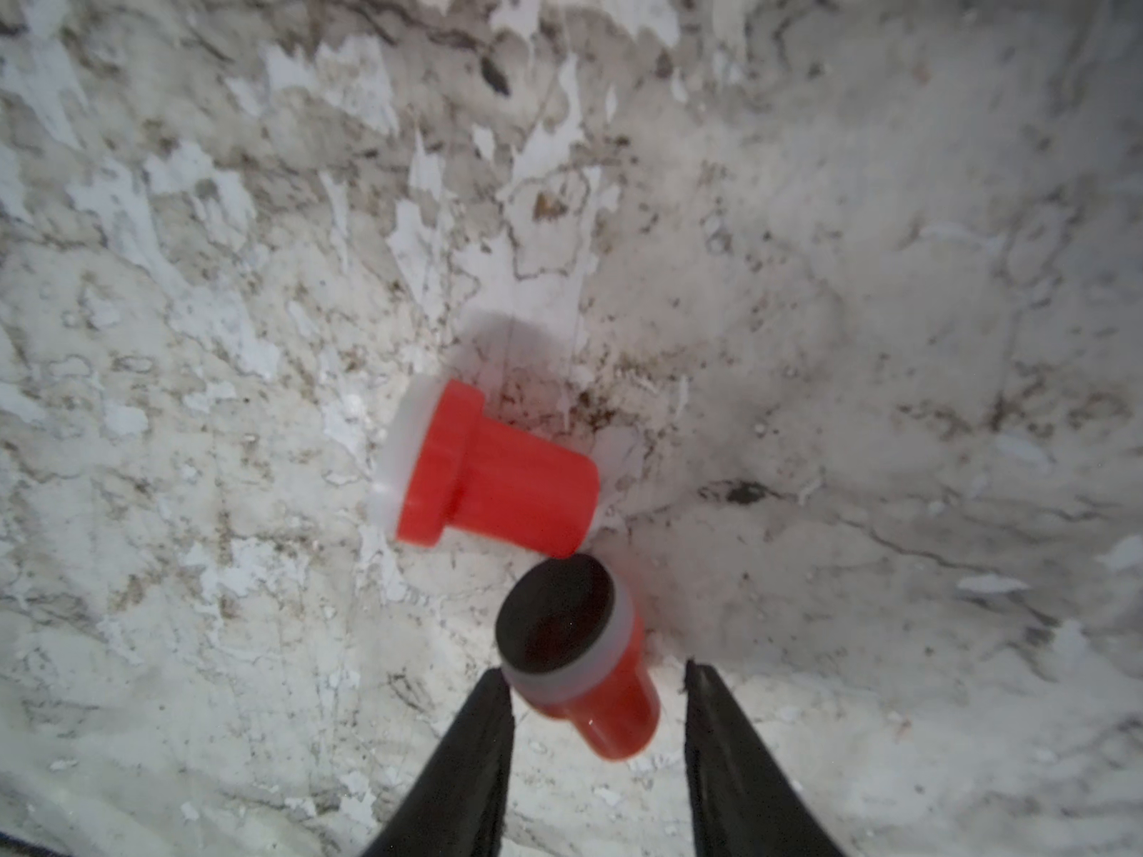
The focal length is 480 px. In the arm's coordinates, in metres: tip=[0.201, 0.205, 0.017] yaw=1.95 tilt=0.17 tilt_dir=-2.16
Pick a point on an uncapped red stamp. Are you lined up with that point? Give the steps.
Uncapped red stamp: at (575, 660)
Spot straight below the gripper: (588, 699)
Gap right in the picture ~ -0.002 m
Gap up in the picture ~ 0.017 m
Picture right, in the arm's axes = (cos(yaw), sin(yaw)) = (cos(1.95), sin(1.95)) = (-0.370, 0.929)
Picture up, in the arm's axes = (-sin(yaw), cos(yaw)) = (-0.929, -0.370)
Move = gap right * picture right + gap up * picture up = -0.002 * (-0.370, 0.929) + 0.017 * (-0.929, -0.370) = (-0.015, -0.008) m
Target = tip + move = (0.201, 0.205) + (-0.015, -0.008) = (0.186, 0.197) m
Length of the move = sqrt((-0.015)**2 + (-0.008)**2) = 0.017 m
Lined up (within 0.02 m)? 0.017 < 0.02, so yes
